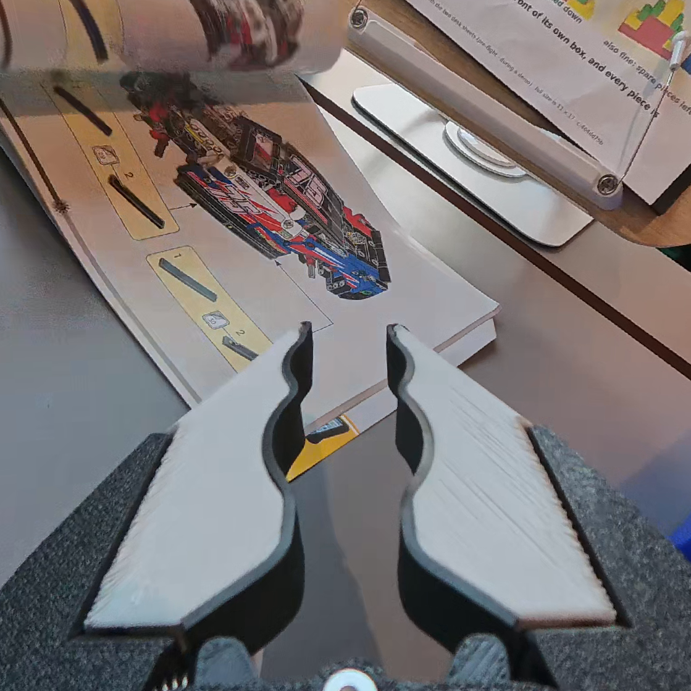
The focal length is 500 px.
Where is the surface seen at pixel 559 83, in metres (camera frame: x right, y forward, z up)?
(0.134, 0.319, 0.160)

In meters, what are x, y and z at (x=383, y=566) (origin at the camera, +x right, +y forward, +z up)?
(0.015, 0.179, -0.083)

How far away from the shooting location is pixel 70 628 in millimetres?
60

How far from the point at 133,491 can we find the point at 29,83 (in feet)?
0.813

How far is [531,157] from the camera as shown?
32.4cm

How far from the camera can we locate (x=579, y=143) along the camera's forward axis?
0.316 metres

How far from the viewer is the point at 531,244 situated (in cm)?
39.2

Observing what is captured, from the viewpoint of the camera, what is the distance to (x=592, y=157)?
12.38 inches

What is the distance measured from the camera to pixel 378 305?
274mm

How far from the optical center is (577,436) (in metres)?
0.263

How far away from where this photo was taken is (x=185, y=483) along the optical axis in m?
0.082

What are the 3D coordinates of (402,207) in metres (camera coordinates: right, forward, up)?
(0.042, 0.357, 0.094)

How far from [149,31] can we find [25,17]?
0.168 ft

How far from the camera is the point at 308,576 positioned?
167mm
